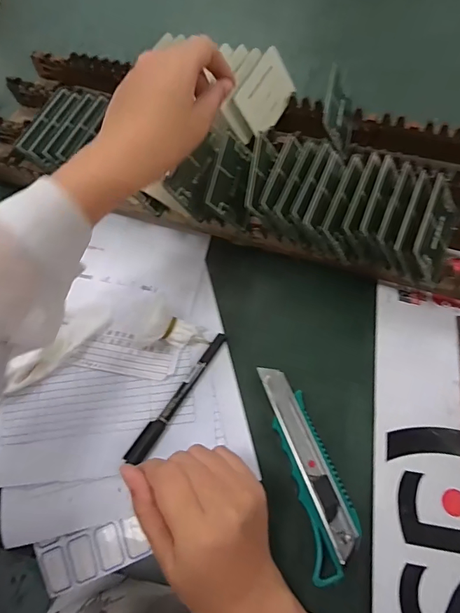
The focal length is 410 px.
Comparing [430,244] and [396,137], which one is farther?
[396,137]

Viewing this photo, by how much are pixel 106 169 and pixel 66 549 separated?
293mm

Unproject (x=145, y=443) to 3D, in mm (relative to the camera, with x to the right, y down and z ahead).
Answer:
(-71, 115, 350)

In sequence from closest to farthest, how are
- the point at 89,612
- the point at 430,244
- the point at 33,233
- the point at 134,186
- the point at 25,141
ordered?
the point at 33,233, the point at 134,186, the point at 430,244, the point at 25,141, the point at 89,612

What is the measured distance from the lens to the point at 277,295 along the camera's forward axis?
404 mm

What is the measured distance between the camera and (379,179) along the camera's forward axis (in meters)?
0.337

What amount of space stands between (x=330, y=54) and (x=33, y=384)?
1.710 ft

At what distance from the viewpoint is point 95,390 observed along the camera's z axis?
378mm

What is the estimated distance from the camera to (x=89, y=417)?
1.219ft

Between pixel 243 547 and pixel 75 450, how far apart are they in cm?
18.0

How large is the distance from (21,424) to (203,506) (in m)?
0.210

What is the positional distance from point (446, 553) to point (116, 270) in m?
0.372

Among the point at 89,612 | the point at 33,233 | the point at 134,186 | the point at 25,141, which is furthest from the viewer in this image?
the point at 89,612

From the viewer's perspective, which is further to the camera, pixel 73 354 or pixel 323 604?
pixel 73 354

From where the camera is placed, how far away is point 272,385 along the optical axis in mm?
356

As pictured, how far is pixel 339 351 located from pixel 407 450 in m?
0.097

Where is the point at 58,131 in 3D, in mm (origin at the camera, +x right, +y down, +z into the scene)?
(-163, -167, 388)

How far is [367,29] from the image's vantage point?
530 mm

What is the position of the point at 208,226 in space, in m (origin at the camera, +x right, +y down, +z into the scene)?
(-0.020, -0.077, 0.396)

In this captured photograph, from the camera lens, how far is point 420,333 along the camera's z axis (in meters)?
0.372

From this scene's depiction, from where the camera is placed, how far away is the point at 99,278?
1.380 feet

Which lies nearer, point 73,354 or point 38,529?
point 38,529

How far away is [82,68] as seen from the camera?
494mm
